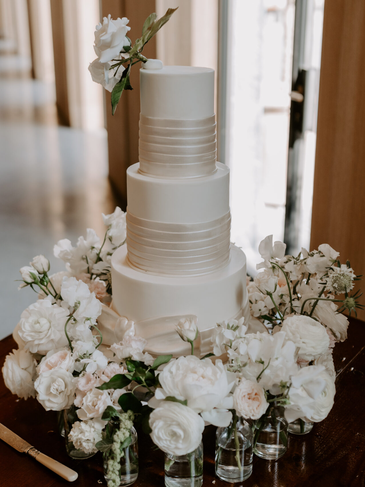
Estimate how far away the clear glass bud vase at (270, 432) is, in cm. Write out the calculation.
Edge pixels: (271, 405), (271, 459)
Actual size ≈ 10.4 cm
Size in the image = 459 − 405 = 54 px
Focal length ≈ 590 px
Depth = focal length × actual size / size in the image = 590 × 10.4 / 54 = 113.6 cm
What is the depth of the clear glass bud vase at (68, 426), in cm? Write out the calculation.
Edge pixels: (63, 409), (84, 459)
Actual size ≈ 10.3 cm
Size in the image = √((84 − 63)² + (459 − 409)²) = 54 px
Depth = focal length × actual size / size in the image = 590 × 10.3 / 54 = 112.5 cm
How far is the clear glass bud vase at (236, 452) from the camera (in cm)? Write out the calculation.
Edge pixels: (235, 415), (233, 482)
Actual size ≈ 12.3 cm
Size in the image = √((235 − 233)² + (482 − 415)²) = 67 px
Depth = focal length × actual size / size in the image = 590 × 12.3 / 67 = 108.3 cm
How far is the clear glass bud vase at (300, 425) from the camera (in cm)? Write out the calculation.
Edge pixels: (288, 426), (312, 426)
Actual size ≈ 5.1 cm
Size in the image = 312 − 288 = 24 px
Depth = focal length × actual size / size in the image = 590 × 5.1 / 24 = 125.4 cm
